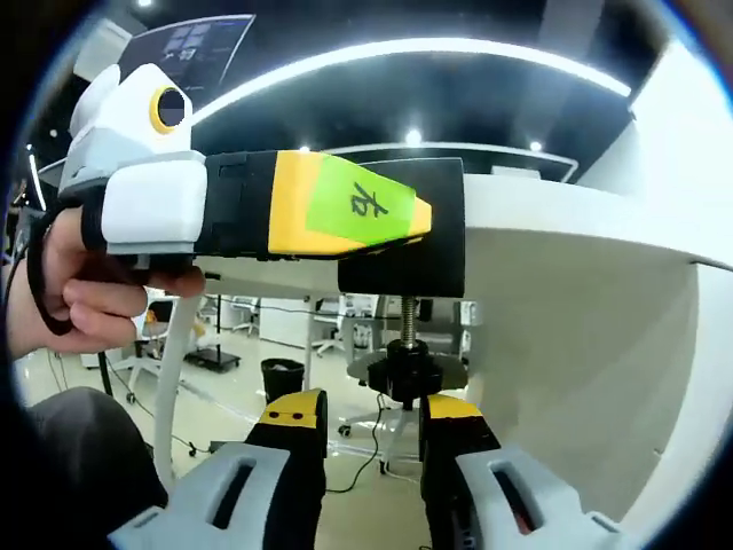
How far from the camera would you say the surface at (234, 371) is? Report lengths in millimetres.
1625 millimetres
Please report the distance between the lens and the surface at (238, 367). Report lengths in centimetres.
174.7 centimetres
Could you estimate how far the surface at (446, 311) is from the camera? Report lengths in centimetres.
124.3 centimetres
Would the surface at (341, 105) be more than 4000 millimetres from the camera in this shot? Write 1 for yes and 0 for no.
0
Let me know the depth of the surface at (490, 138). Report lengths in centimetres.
261.4 centimetres
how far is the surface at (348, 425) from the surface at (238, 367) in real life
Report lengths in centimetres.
124.7 centimetres
